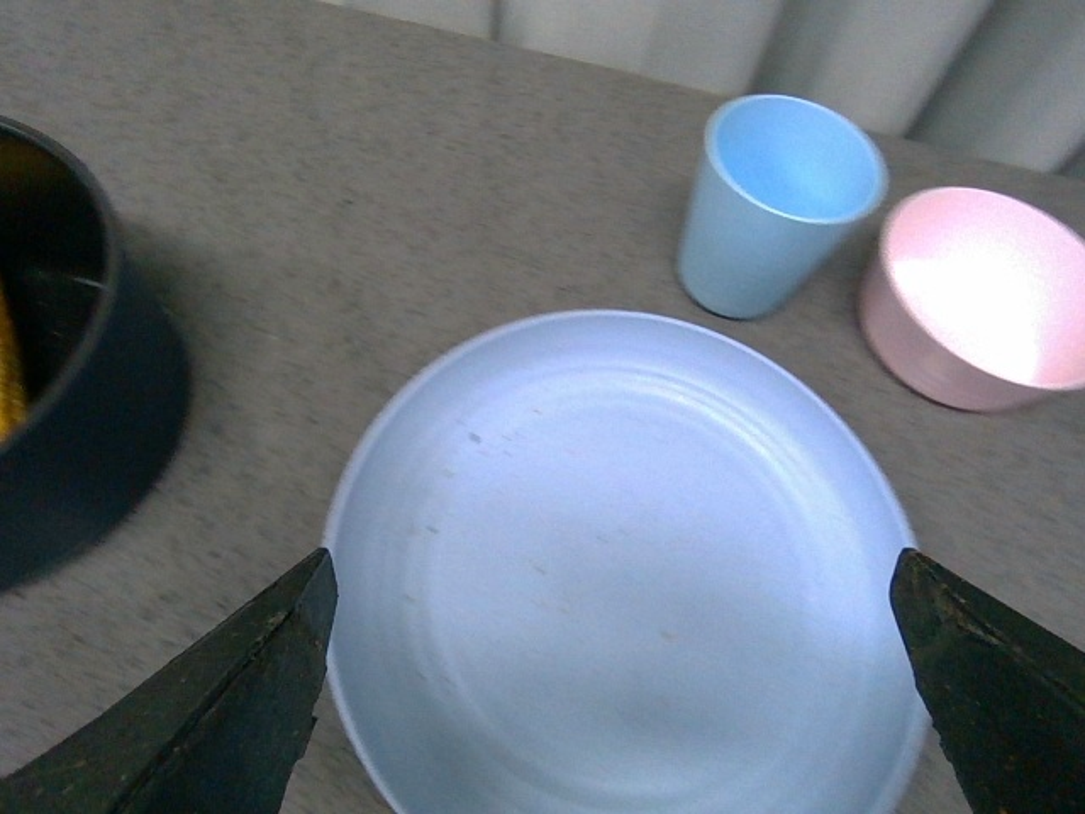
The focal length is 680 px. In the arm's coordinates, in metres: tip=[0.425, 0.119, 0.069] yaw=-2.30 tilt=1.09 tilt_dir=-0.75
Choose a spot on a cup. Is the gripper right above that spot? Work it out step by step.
Cup: at (792, 177)
Where the gripper would land: (536, 725)
Gap right in the image: about 0.114 m
Gap up in the image: about 0.235 m
Image right, in the arm's axes = (cos(yaw), sin(yaw)) = (cos(-2.30), sin(-2.30)) = (-0.666, -0.746)
Image up, in the arm's axes = (-sin(yaw), cos(yaw)) = (0.746, -0.666)
Move = gap right * image right + gap up * image up = 0.114 * (-0.666, -0.746) + 0.235 * (0.746, -0.666) = (0.099, -0.242) m
Goal = tip + move = (0.425, 0.119) + (0.099, -0.242) = (0.524, -0.123) m
Distance to move = sqrt(0.099^2 + (-0.242)^2) = 0.261 m
Lined up (within 0.02 m)? 0.261 >= 0.02, so no
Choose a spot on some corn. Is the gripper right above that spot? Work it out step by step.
Corn: at (12, 390)
Where the gripper would land: (536, 725)
Gap right in the image: about -0.204 m
Gap up in the image: about 0.107 m
Image right, in the arm's axes = (cos(yaw), sin(yaw)) = (cos(-2.30), sin(-2.30)) = (-0.666, -0.746)
Image up, in the arm's axes = (-sin(yaw), cos(yaw)) = (0.746, -0.666)
Move = gap right * image right + gap up * image up = -0.204 * (-0.666, -0.746) + 0.107 * (0.746, -0.666) = (0.216, 0.081) m
Goal = tip + move = (0.425, 0.119) + (0.216, 0.081) = (0.641, 0.200) m
Distance to move = sqrt(0.216^2 + 0.081^2) = 0.231 m
Lined up (within 0.02 m)? 0.231 >= 0.02, so no
